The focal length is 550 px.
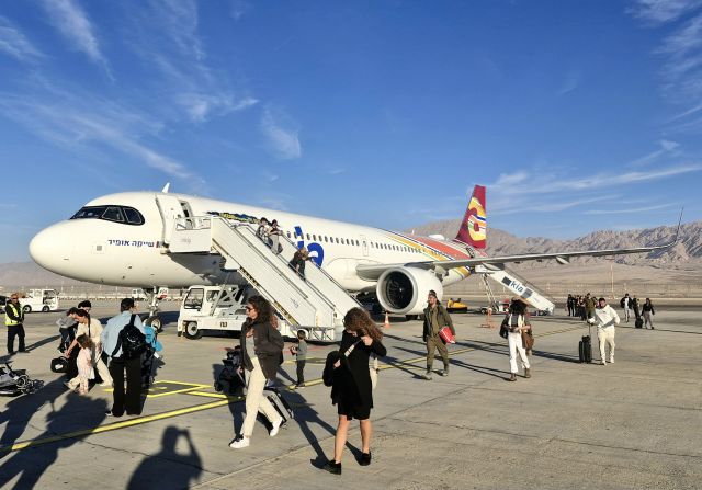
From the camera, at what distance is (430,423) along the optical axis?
7.09 metres

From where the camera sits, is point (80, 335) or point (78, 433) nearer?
point (78, 433)

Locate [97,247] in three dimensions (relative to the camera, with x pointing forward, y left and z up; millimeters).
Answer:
(15656, 7276, -63)

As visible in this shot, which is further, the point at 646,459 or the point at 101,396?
the point at 101,396

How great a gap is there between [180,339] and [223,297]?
1889 millimetres

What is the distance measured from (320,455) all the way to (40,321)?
2734 cm

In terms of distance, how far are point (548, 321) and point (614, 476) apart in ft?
77.1

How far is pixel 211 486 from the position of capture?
4.85 m

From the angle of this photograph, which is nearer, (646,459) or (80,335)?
(646,459)

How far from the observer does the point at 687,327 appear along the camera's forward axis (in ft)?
77.6

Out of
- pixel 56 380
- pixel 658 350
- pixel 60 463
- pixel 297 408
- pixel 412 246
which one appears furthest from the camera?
pixel 412 246

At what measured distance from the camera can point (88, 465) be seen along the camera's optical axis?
5.40 metres

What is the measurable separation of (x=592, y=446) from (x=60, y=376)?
9.78 m

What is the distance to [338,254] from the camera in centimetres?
2405

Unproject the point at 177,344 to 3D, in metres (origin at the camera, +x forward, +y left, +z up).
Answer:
(16.20, 5.16, -2.96)

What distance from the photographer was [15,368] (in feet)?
39.7

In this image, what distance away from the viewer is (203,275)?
60.1 feet

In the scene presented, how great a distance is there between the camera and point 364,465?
5.46m

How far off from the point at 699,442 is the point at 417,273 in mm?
14254

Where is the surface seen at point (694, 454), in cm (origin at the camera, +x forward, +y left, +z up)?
(573, -361, -220)

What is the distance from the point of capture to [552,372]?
37.5 ft

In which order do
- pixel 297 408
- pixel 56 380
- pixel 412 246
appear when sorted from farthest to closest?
pixel 412 246
pixel 56 380
pixel 297 408

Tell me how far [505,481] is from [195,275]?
582 inches
